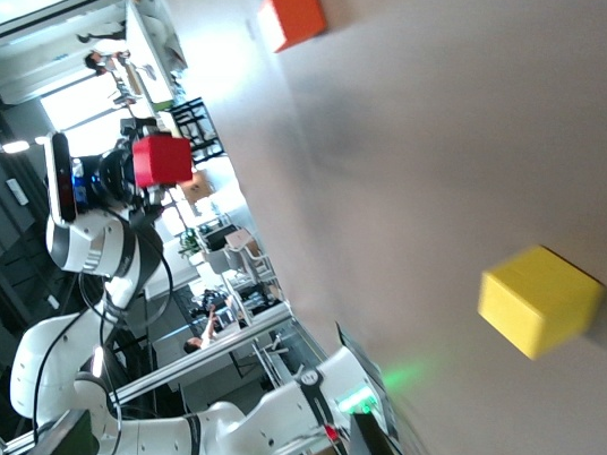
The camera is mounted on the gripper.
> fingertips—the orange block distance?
Around 42.7 centimetres
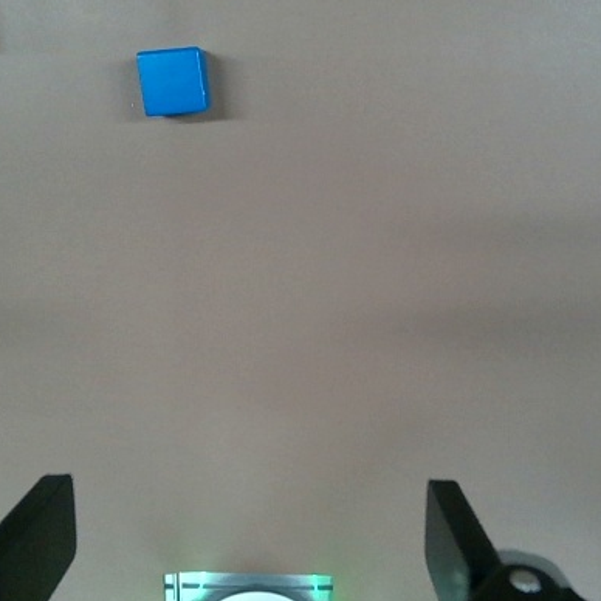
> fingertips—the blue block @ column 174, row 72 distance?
Around 38.0 centimetres
